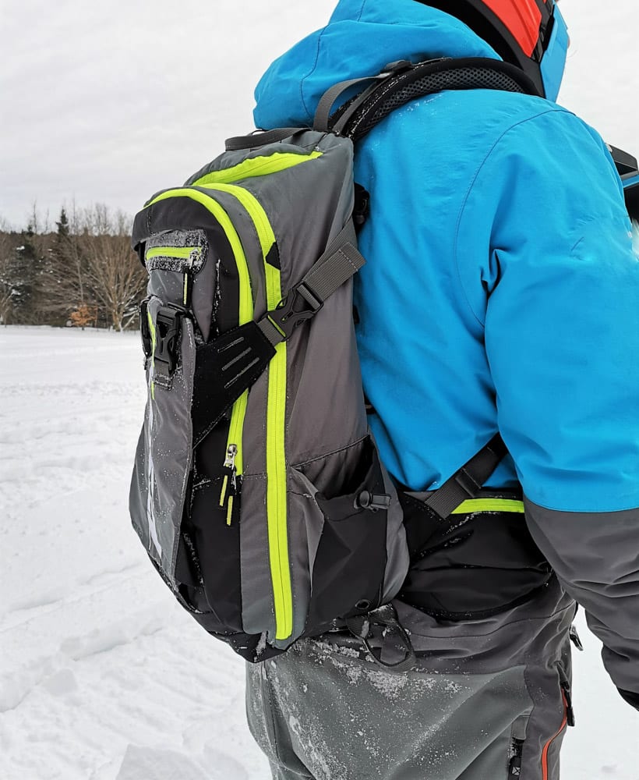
What distance is the black plastic buckle at (167, 338) from the camera at, in mm? Answer in JSON. Answer: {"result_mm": 822}
Tell me how long the zipper pull cord at (229, 482) is, end to end. Measure in mm. Answer in JSON. Answer: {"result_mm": 71}
will need to grip the plastic clip at (294, 309), how wide is it
Measure in mm. Answer in JSON. Answer: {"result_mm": 27}
How long is the plastic clip at (294, 309) in actual size, in mm? Answer in JSON. Answer: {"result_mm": 44}
